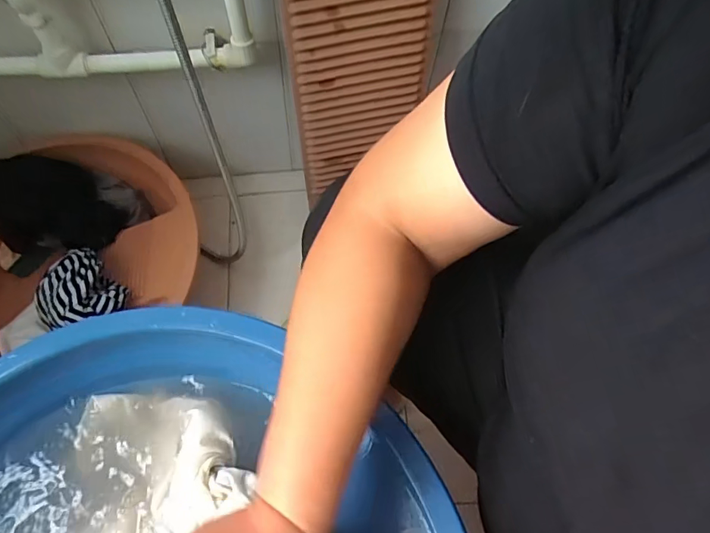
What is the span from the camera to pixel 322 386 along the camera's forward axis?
0.277 meters

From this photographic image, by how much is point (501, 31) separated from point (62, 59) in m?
0.668

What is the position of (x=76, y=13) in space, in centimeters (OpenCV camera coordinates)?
(-40.7, -36.7, 65.4)

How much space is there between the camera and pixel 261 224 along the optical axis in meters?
0.934

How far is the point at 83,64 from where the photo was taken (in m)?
0.649

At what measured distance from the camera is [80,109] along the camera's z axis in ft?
2.537

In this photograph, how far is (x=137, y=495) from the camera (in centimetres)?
39.1

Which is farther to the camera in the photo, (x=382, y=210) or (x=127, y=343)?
(x=127, y=343)

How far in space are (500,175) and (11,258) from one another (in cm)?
90.8

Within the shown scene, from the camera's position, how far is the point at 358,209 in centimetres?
29.1

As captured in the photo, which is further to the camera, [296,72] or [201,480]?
[296,72]

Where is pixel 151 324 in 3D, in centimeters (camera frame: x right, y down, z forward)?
(-18.1, 5.2, 39.5)

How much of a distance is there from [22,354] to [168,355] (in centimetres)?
12.2

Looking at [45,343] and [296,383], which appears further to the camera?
[45,343]

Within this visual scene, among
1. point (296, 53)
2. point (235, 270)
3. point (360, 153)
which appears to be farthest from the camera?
point (235, 270)

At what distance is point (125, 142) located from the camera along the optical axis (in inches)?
32.03

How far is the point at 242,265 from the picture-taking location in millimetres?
907

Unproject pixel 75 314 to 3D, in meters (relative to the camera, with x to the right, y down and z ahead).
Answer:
(-0.421, 0.072, 0.661)

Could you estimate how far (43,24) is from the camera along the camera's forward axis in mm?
599

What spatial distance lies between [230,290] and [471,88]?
0.725 metres

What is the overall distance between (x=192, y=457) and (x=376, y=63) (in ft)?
1.807

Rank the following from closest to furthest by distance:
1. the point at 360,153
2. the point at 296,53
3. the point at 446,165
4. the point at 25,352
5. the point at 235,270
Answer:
the point at 446,165 < the point at 25,352 < the point at 296,53 < the point at 360,153 < the point at 235,270

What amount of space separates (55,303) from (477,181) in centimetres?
68.7
